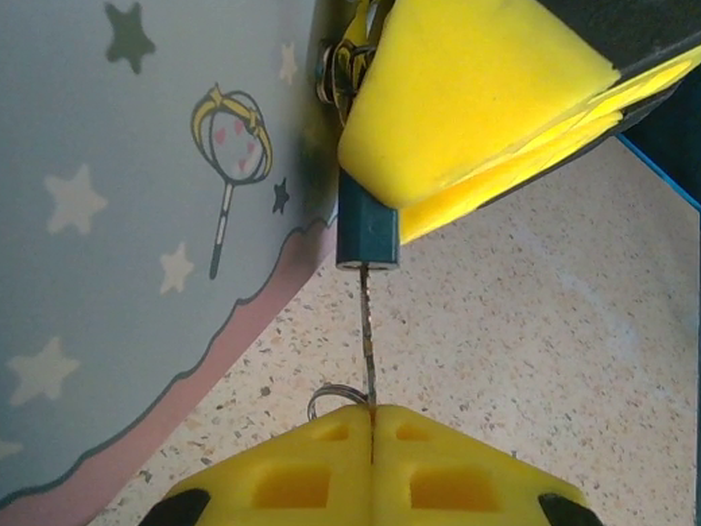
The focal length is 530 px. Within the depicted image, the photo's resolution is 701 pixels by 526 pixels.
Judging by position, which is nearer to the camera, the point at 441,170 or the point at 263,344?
the point at 441,170

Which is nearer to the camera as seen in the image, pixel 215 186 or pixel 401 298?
pixel 215 186

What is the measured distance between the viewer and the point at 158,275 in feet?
0.21

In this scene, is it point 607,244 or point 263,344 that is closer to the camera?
point 263,344

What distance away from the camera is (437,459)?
7.2 centimetres

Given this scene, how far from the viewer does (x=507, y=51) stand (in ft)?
0.24

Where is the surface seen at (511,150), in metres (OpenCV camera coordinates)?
(0.024, -0.017, 0.078)

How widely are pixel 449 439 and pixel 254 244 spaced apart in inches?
1.63

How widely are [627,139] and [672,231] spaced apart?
19.3 cm

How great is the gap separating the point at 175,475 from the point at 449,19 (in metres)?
0.14

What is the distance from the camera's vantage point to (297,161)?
0.283ft

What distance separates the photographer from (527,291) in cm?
30.0

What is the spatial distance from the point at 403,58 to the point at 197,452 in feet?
0.43

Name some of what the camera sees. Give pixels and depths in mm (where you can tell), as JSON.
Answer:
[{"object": "padlock", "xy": [368, 228], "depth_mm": 87}, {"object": "speckled table", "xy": [581, 352], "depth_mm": 290}, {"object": "key", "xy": [367, 325]}, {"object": "star-printed tin", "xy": [109, 258]}]

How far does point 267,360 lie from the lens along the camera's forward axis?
190 millimetres

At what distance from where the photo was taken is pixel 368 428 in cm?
8.2

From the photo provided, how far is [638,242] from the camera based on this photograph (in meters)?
0.43

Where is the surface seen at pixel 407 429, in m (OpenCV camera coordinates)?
(0.009, 0.026, 0.082)
